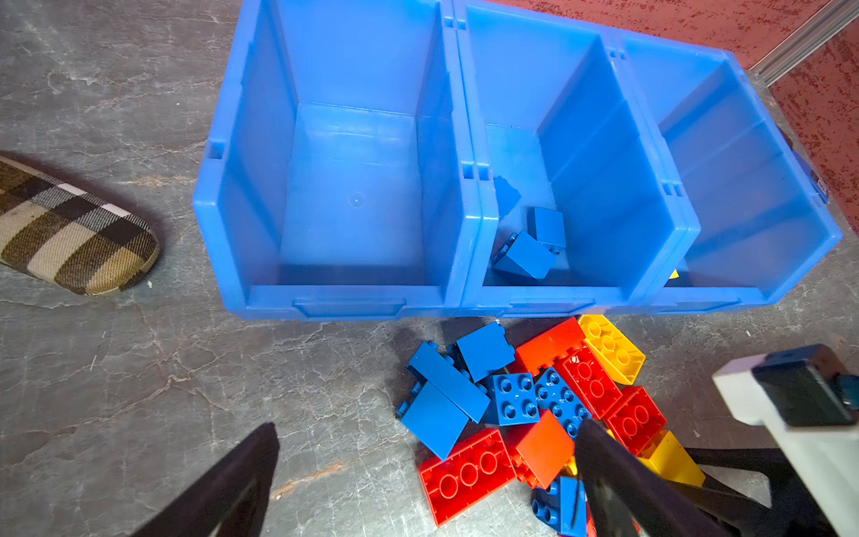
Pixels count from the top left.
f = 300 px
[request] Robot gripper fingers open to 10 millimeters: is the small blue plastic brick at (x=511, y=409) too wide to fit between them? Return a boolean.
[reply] True
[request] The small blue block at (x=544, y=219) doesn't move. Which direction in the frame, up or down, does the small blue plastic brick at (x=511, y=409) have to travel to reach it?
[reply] Up.
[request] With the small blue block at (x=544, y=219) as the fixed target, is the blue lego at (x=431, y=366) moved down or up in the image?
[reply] Up.
